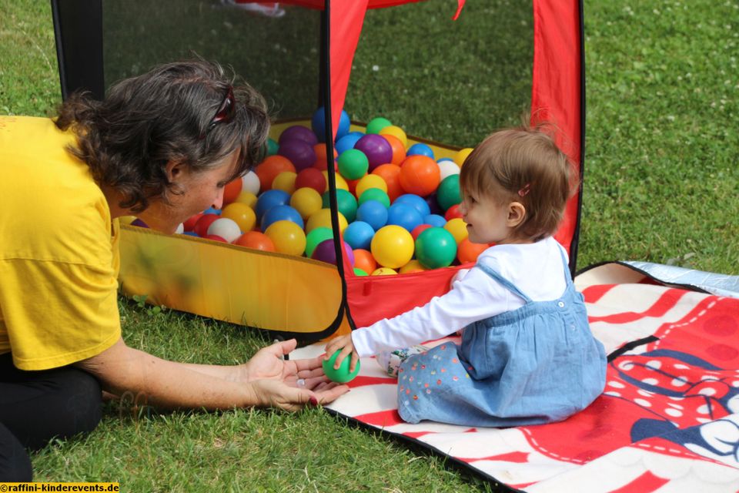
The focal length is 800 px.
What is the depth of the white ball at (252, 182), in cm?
283.8
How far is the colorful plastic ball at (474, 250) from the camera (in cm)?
288.1
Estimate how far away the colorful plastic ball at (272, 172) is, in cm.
278.1
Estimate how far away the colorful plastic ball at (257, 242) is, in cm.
260.5
